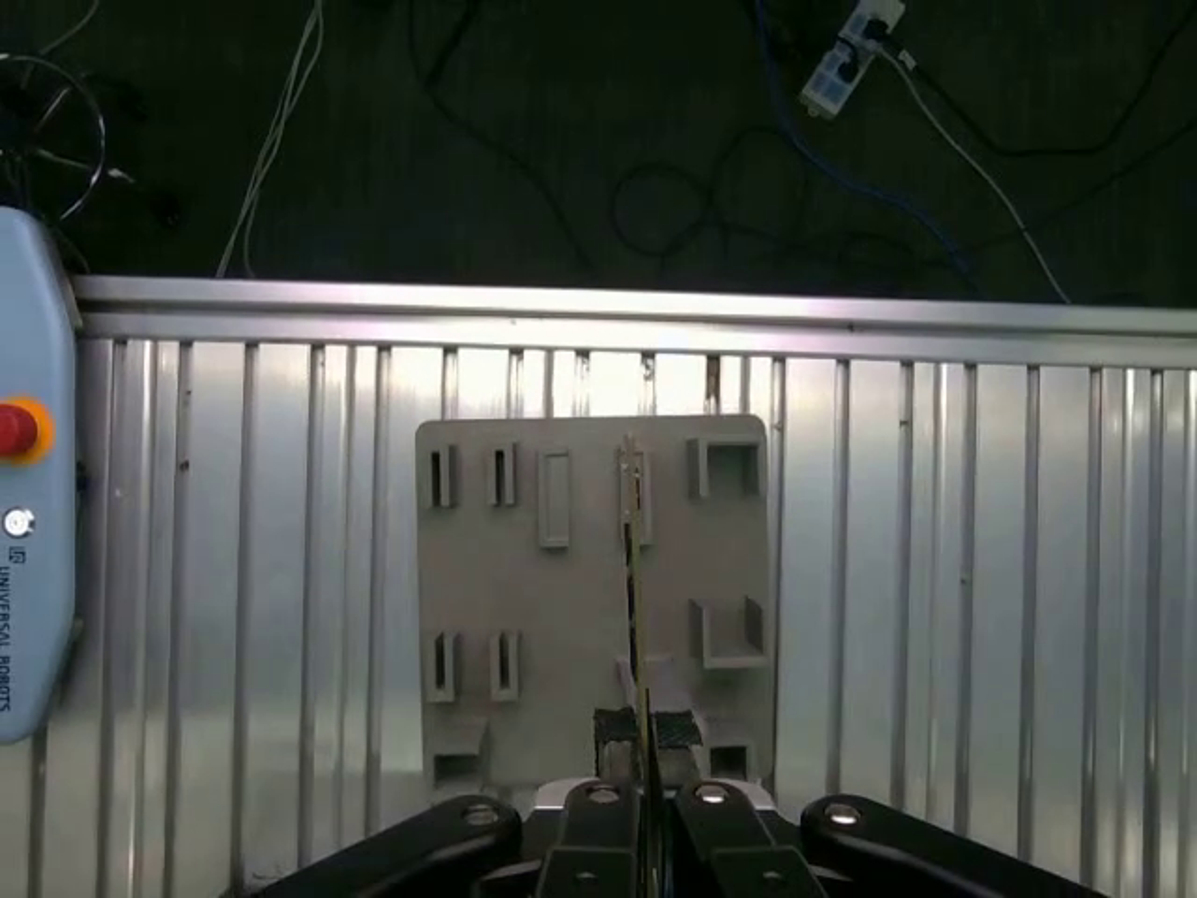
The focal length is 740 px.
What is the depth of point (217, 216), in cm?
127.1
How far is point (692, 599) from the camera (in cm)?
43.6
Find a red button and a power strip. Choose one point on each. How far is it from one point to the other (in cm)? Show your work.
Red button: at (19, 425), depth ≈ 38.3 cm
Power strip: at (825, 94), depth ≈ 128.7 cm
Difference in the image plane ≈ 93.7 cm
Depth difference = 128.7 - 38.3 = 90.4 cm
Total distance = √(difference in the image plane² + depth difference²) = √(93.7² + 90.4²) = 130.2 cm
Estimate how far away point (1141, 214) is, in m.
1.328
